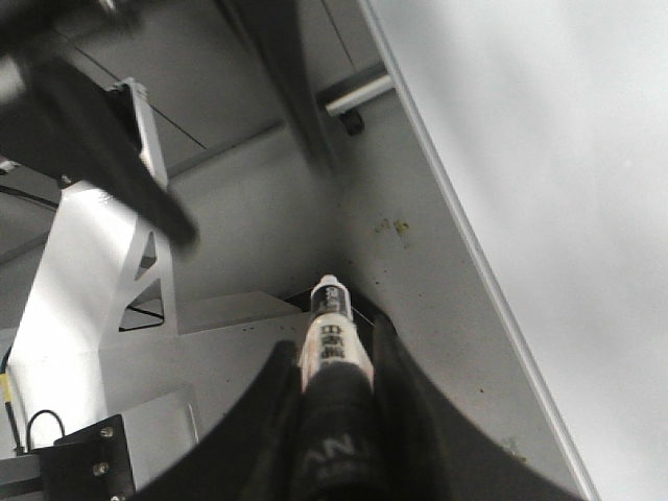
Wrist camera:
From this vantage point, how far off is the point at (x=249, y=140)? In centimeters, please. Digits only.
136.9

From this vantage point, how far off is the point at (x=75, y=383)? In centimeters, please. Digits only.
54.8

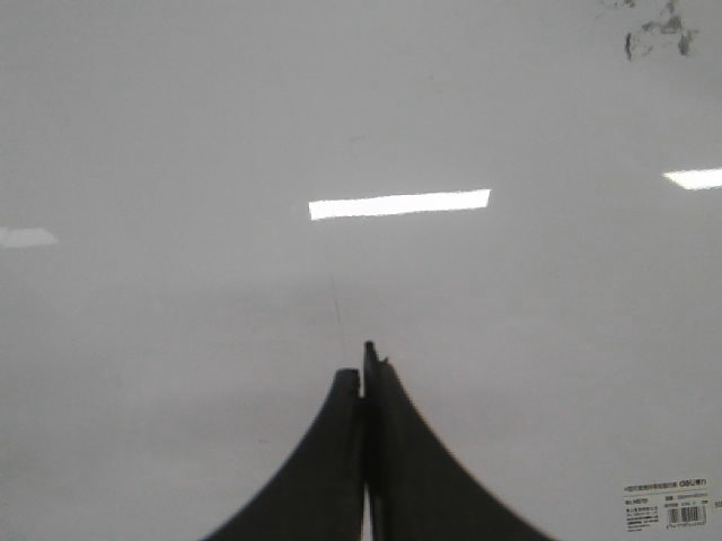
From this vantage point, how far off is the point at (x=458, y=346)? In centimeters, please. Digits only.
32.2

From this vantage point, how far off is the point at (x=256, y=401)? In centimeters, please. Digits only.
32.5

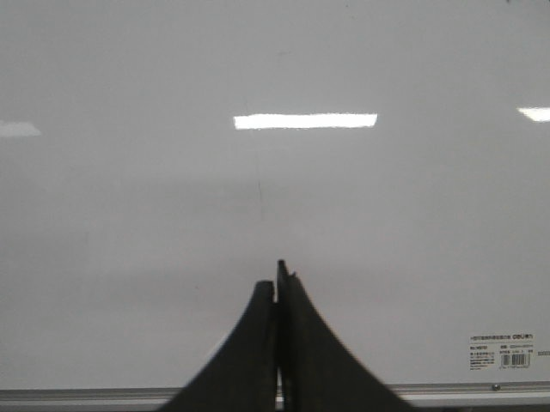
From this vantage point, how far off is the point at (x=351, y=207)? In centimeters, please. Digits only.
31.4

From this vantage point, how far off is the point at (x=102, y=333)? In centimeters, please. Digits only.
32.8

